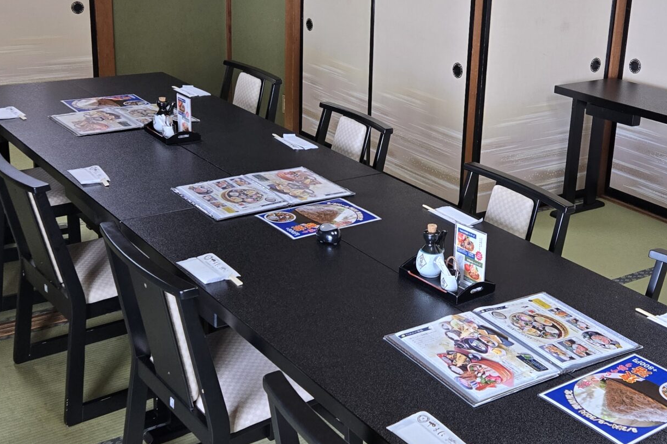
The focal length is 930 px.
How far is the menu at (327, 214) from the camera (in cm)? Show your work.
Edges: (259, 214), (378, 220)
Real size: about 34.8 cm
Size in the image = sqrt((378 - 259)^2 + (220 - 214)^2) = 119 px
Distance from the camera = focal length * real size / size in the image = 930 * 34.8 / 119 = 272.0 cm
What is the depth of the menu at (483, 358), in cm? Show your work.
Edges: (385, 337), (559, 372)
Real size: about 36.7 cm
Size in the image = sqrt((559 - 385)^2 + (372 - 337)^2) = 177 px
Distance from the camera = focal length * real size / size in the image = 930 * 36.7 / 177 = 192.8 cm
